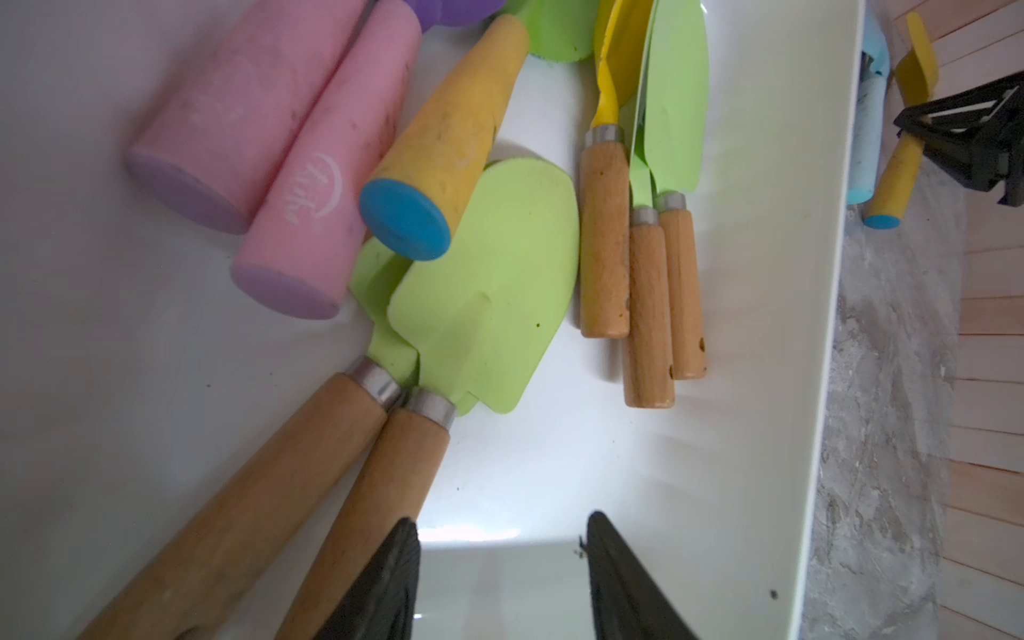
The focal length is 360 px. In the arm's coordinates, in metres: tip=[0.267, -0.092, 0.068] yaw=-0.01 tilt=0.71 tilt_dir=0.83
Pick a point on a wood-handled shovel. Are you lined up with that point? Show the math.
Wood-handled shovel: pixel (487, 277)
Going straight down, the gripper lands at: (438, 469)
Gap right in the image: about 0.011 m
Gap up in the image: about 0.069 m
Image right, in the arm's axes = (cos(yaw), sin(yaw)) = (cos(-0.01), sin(-0.01)) = (1.000, -0.010)
Image up, in the arm's axes = (-sin(yaw), cos(yaw)) = (0.010, 1.000)
Move = gap right * image right + gap up * image up = 0.011 * (1.000, -0.010) + 0.069 * (0.010, 1.000) = (0.012, 0.069) m
New position = tip + move = (0.267, -0.092) + (0.012, 0.069) = (0.279, -0.023) m
Length of the move = sqrt(0.012^2 + 0.069^2) = 0.070 m
Lined up (within 0.02 m)? 0.070 >= 0.02, so no
